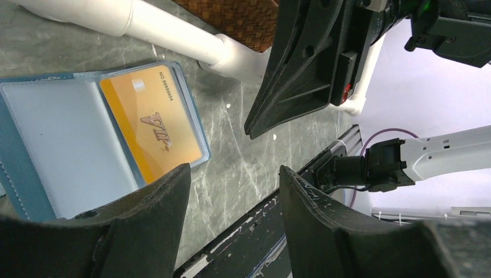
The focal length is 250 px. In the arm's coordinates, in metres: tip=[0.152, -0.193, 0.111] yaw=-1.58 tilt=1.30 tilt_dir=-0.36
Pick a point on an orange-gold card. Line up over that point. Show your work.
Orange-gold card: pixel (142, 95)
Going straight down, the gripper lands at: (142, 178)
Gap right in the picture ≈ -0.021 m
Gap up in the picture ≈ 0.062 m
Picture right, in the arm's axes = (cos(yaw), sin(yaw)) = (cos(-1.58), sin(-1.58)) = (-0.009, -1.000)
Picture up, in the arm's axes = (-sin(yaw), cos(yaw)) = (1.000, -0.009)
Move = gap right × picture right + gap up × picture up = -0.021 × (-0.009, -1.000) + 0.062 × (1.000, -0.009) = (0.062, 0.020) m
New position = tip + move = (0.152, -0.193) + (0.062, 0.020) = (0.214, -0.173) m
Length of the move = √(0.062² + 0.020²) = 0.065 m
Lined up already (within 0.02 m)? 0.065 ≥ 0.02, so no
